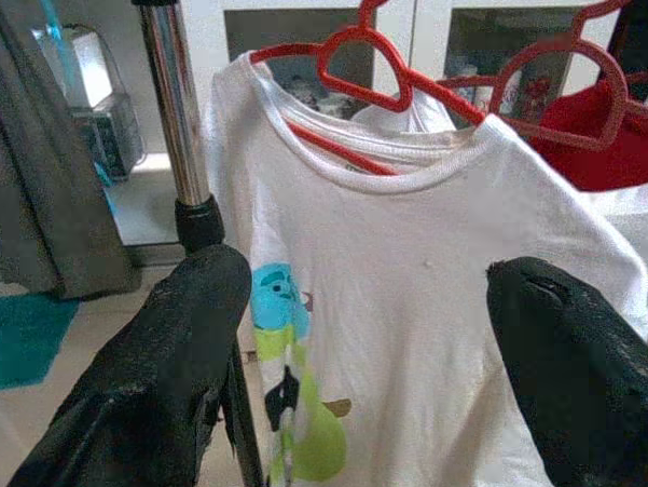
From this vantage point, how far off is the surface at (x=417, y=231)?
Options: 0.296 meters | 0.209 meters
0.296 meters
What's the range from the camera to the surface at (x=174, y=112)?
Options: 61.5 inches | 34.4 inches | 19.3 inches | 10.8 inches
10.8 inches
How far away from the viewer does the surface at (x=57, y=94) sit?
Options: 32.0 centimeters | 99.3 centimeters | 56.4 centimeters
99.3 centimeters
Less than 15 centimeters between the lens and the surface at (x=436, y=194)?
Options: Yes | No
No
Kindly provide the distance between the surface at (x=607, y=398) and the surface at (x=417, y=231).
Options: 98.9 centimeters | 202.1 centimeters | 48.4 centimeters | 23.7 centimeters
23.7 centimeters
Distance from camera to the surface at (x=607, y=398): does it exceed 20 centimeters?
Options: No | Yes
No
